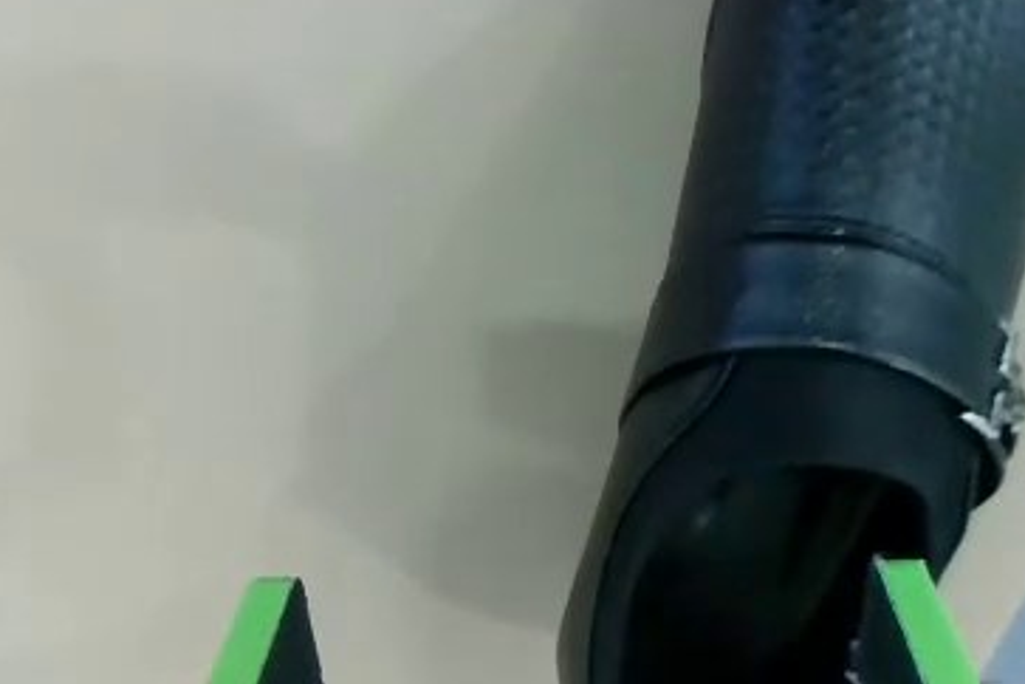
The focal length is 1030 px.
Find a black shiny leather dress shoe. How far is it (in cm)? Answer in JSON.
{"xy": [820, 408], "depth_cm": 16.4}
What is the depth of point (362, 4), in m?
0.242
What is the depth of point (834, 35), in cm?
19.0
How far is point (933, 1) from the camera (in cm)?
18.9
